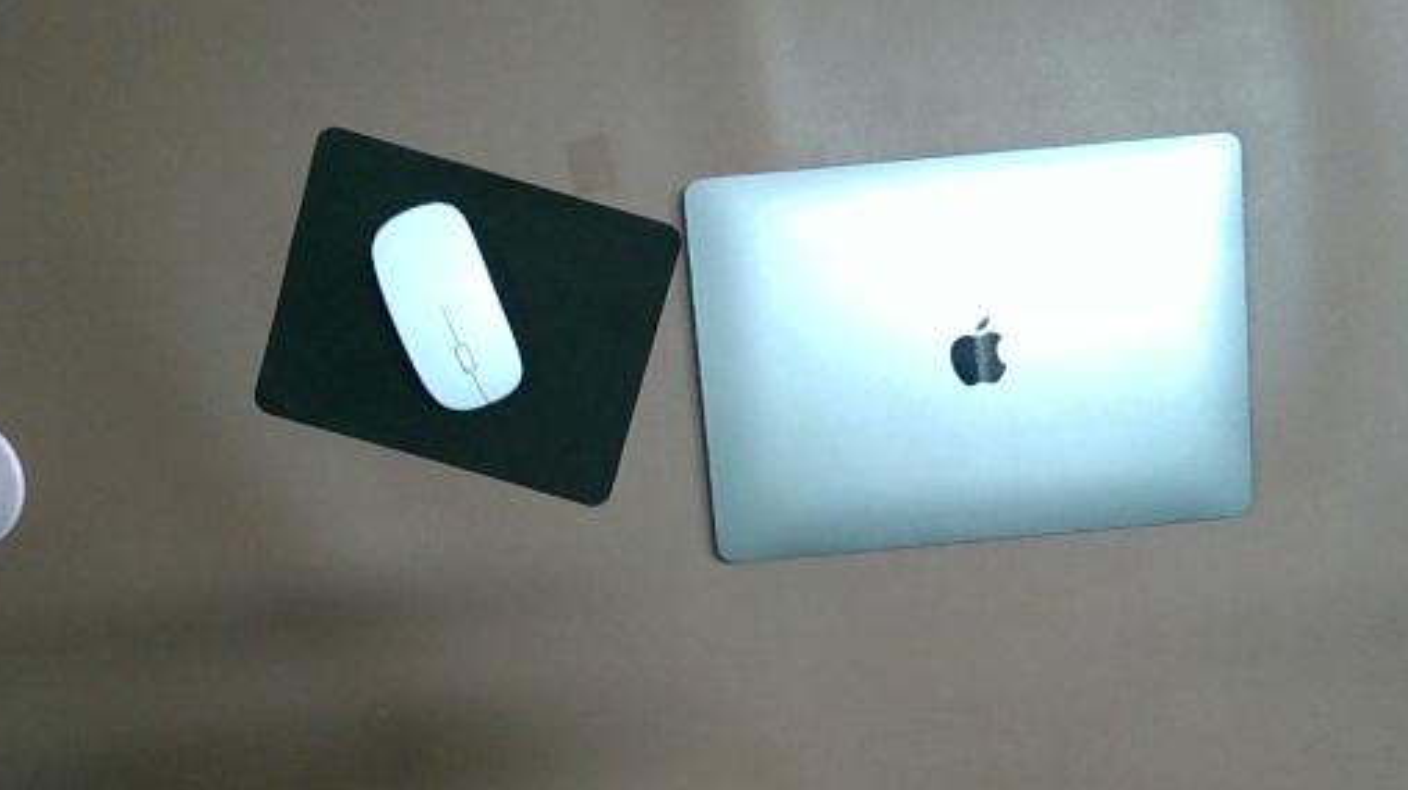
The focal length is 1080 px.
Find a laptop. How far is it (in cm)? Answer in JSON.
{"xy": [977, 345], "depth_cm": 58.9}
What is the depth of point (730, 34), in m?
0.57
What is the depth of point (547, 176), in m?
0.58
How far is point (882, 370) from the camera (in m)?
0.59
